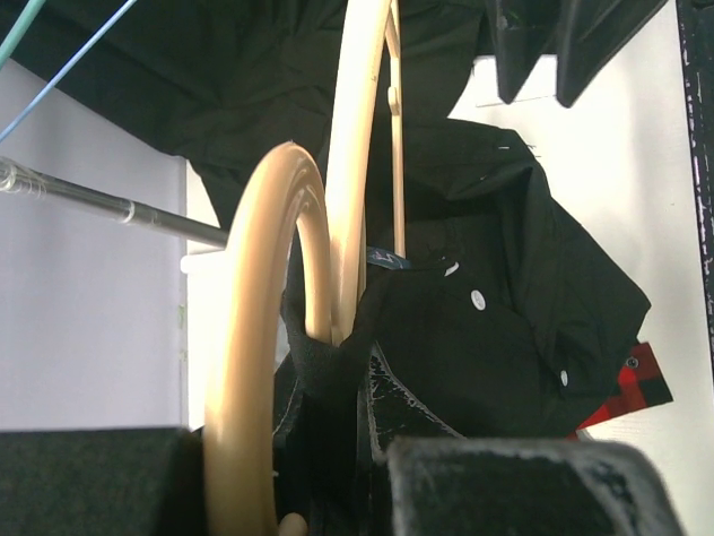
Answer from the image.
Does the camera see the surface at (57, 70) from a shorter distance than the surface at (475, 484)? Answer yes or no.
no
Does the camera see the surface at (314, 91) from a shorter distance than the surface at (593, 95)? Answer yes or no.
no
Does the camera see the surface at (35, 160) from a shorter distance than the surface at (688, 138)? Answer yes or no.
no
